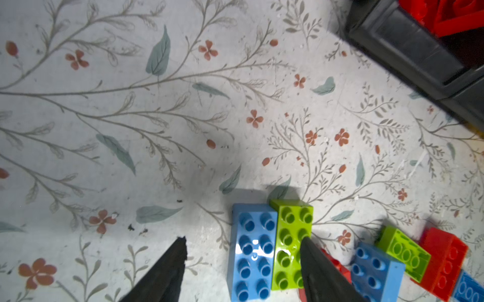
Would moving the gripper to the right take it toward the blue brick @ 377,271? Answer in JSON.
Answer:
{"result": true}
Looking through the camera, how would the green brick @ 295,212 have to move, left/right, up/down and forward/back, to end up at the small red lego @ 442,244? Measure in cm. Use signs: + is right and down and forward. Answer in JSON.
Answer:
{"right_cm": 17.5, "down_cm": 4.9, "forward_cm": 4.7}
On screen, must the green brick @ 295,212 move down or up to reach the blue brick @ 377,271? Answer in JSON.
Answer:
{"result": "down"}
